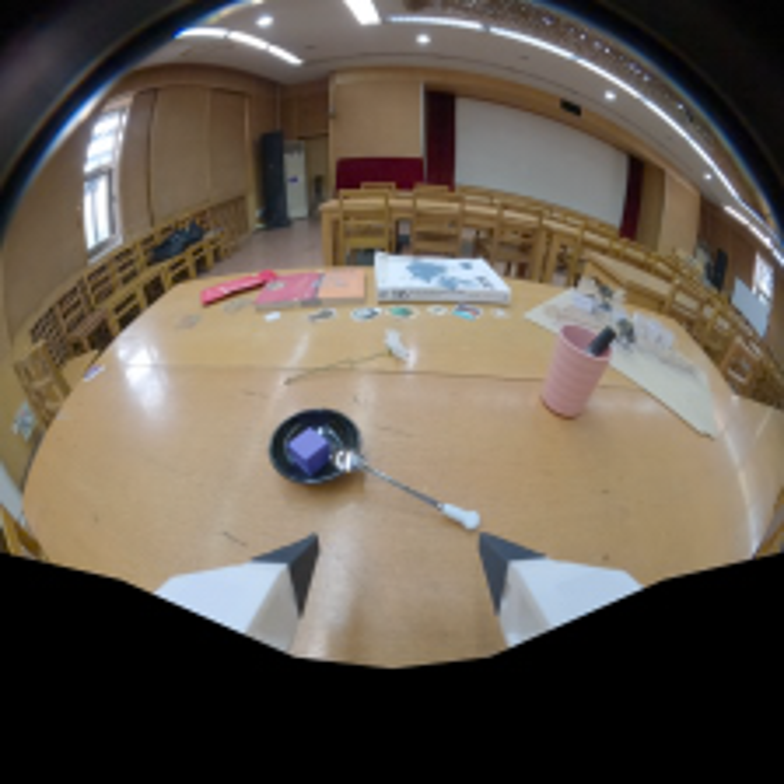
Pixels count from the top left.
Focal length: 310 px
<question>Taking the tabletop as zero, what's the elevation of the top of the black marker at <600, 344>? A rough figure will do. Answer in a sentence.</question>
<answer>It reaches 0.12 meters.</answer>
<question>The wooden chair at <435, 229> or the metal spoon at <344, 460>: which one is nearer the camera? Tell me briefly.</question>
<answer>Should be the metal spoon.</answer>
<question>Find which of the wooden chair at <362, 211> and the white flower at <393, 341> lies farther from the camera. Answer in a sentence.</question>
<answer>I think the wooden chair.</answer>
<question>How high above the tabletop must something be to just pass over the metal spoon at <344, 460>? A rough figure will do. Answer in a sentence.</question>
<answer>Its top is 0.03 meters up.</answer>
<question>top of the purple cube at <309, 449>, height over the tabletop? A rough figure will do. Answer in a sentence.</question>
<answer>It reaches 0.04 meters.</answer>
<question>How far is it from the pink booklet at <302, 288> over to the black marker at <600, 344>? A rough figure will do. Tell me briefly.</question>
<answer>approx 0.56 meters</answer>
